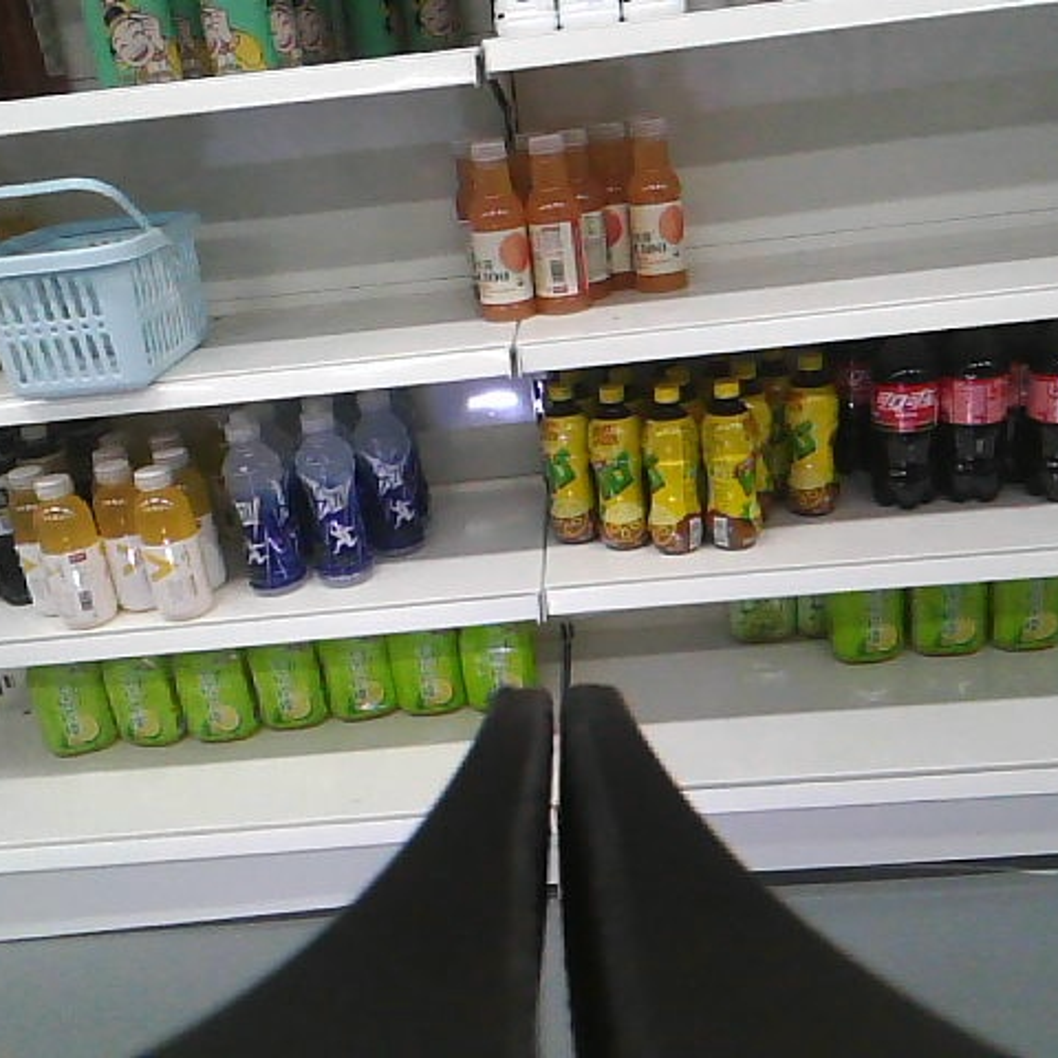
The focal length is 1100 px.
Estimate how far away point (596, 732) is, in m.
0.105
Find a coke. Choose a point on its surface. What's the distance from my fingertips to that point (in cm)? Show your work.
Where the fingertips would meet: at (551, 770), depth ~ 12.0 cm
Coke: at (902, 364), depth ~ 131.3 cm
Ahead = object depth - fingertip depth = 131.3 - 12.0 = 119.3 cm
Right of the fingertips ~ 42.0 cm
Down from the fingertips ~ -18.8 cm
Straight-line distance = sqrt(ahead**2 + right**2 + down**2) = sqrt(119.3**2 + 42.0**2 + (-18.8)**2) = 127.9 cm
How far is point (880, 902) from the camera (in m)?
1.328
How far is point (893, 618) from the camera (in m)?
1.486
